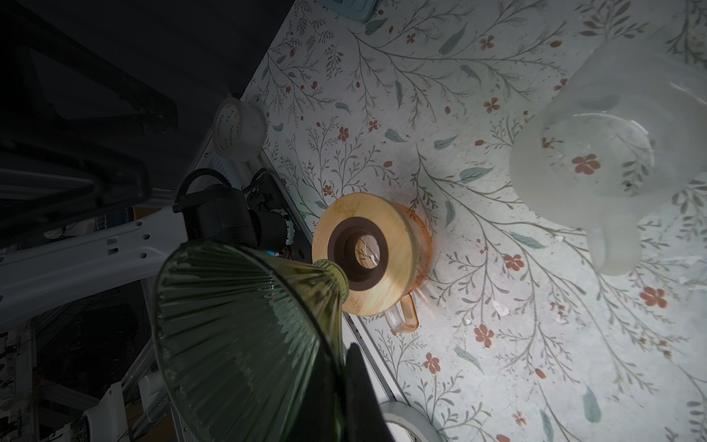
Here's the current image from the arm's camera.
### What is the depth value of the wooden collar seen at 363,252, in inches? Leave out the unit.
9.6

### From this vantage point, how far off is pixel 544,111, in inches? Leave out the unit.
8.8

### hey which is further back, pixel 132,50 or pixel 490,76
pixel 132,50

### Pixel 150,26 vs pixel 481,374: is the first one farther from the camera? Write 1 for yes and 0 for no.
1

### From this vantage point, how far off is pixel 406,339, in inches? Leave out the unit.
11.3

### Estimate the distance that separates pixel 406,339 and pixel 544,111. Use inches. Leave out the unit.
10.1

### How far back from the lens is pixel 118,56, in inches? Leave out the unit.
15.0

